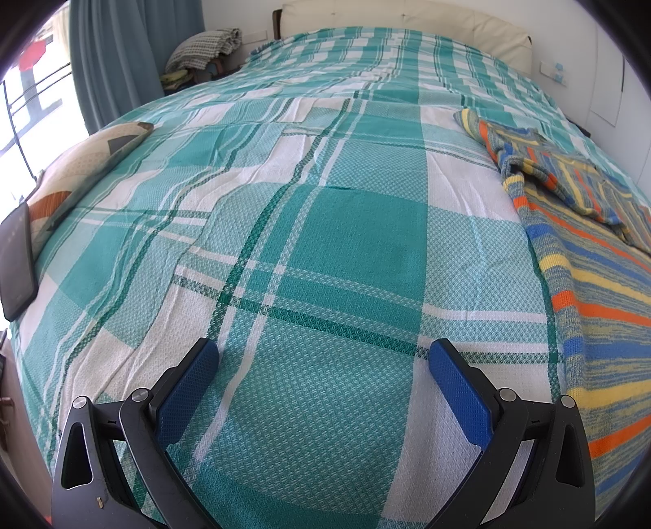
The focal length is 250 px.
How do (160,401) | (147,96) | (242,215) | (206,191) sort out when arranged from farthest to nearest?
(147,96) → (206,191) → (242,215) → (160,401)

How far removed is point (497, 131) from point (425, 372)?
1.110ft

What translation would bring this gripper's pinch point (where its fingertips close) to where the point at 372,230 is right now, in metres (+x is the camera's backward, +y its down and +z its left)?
(-0.003, -0.056, -0.028)

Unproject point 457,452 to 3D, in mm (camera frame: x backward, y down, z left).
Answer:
(-62, 65, -49)

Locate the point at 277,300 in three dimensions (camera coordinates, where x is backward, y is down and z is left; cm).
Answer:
(-10.8, 1.4, 1.9)

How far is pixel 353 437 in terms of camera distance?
0.07 m

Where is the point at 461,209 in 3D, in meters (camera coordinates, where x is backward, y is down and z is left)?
(-0.143, -0.039, -0.091)

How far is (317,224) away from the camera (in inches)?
5.43

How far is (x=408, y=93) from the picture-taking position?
31.3cm

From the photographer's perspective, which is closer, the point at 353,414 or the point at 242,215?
the point at 353,414

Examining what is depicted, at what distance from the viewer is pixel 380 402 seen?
3.08 inches

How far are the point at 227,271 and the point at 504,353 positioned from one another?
13.6cm

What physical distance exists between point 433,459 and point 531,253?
0.432ft

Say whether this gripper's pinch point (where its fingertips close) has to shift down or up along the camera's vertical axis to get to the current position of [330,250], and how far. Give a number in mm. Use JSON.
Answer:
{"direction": "up", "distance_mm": 44}

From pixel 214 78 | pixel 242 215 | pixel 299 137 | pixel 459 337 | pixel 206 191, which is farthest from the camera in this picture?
pixel 214 78

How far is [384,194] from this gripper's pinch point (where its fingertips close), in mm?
96

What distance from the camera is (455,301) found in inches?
4.02

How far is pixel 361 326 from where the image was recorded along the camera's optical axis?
9.8 centimetres

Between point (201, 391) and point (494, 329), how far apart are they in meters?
0.12

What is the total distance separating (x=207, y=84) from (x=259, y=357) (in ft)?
4.27

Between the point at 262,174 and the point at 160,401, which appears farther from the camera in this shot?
the point at 262,174

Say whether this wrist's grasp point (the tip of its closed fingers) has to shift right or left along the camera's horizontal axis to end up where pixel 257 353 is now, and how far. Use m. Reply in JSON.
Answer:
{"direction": "left", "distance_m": 0.025}

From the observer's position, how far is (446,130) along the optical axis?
0.743 feet

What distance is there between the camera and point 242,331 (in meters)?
0.10

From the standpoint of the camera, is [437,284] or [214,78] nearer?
[437,284]

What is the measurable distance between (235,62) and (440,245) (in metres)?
2.32

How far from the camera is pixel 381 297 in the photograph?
0.348 ft
